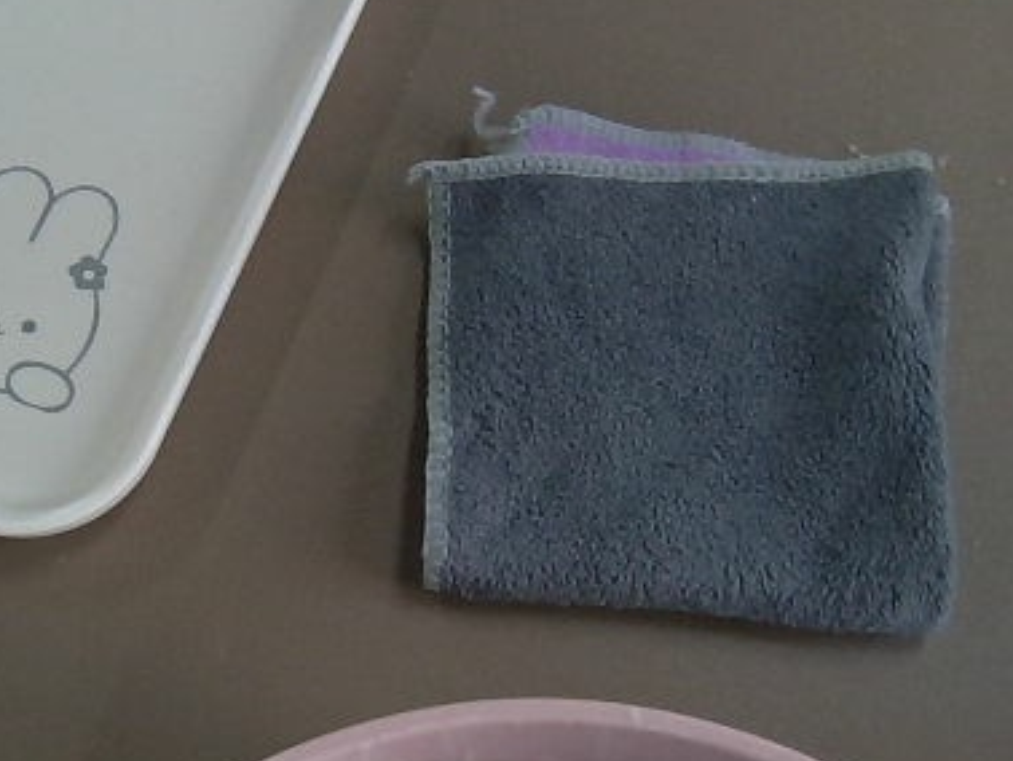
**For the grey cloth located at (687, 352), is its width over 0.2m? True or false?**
false

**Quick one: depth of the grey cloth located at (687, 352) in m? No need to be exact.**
approx. 0.30m

